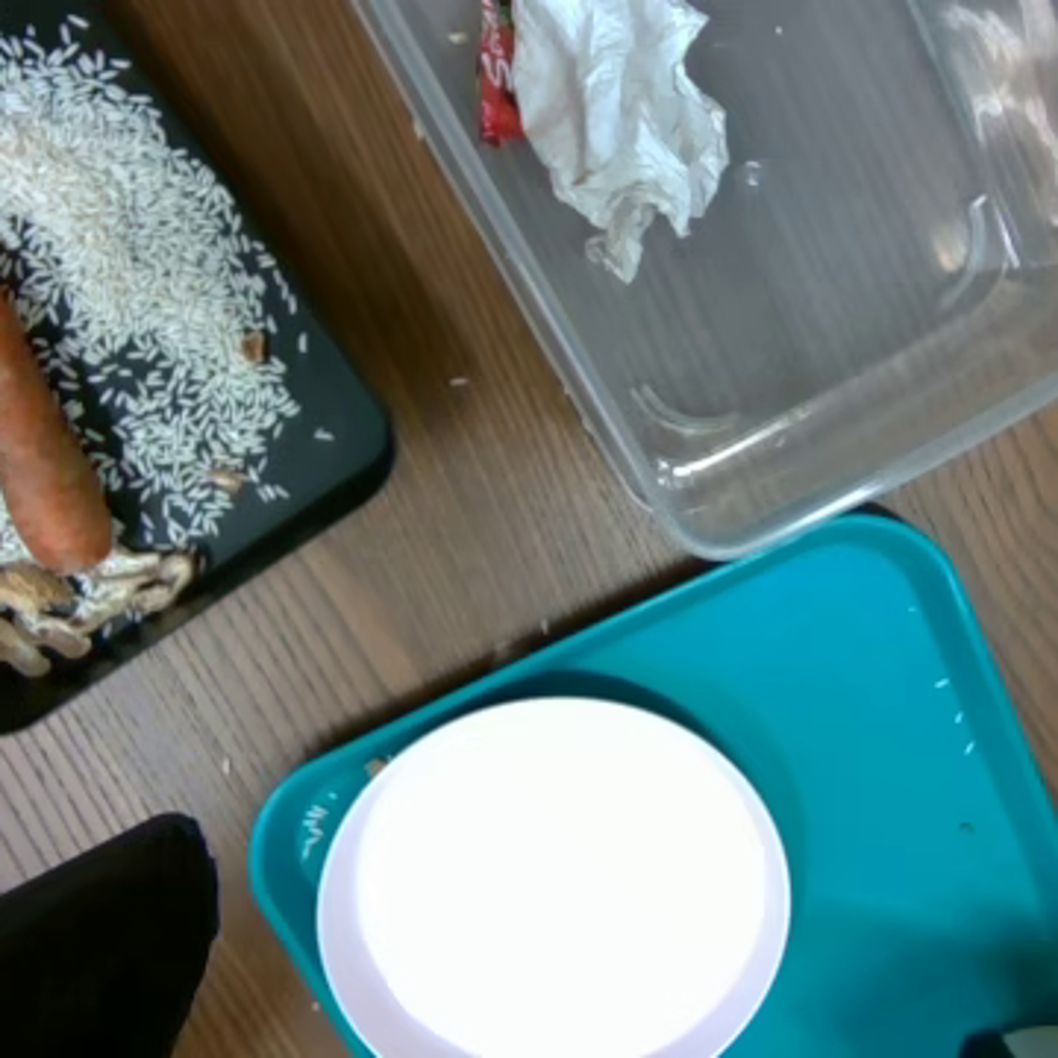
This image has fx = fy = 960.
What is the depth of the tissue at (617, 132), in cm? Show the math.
True size ≈ 6.2 cm
Edge pixels: (534, 148), (722, 113)
Apparent size = √((722 - 534)² + (148 - 113)²) = 191 px
Distance = focal length × true size / apparent size = 960 × 6.2 / 191 = 31.2 cm
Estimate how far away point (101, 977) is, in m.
0.078
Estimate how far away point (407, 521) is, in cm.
36.3
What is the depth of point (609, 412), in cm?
26.7
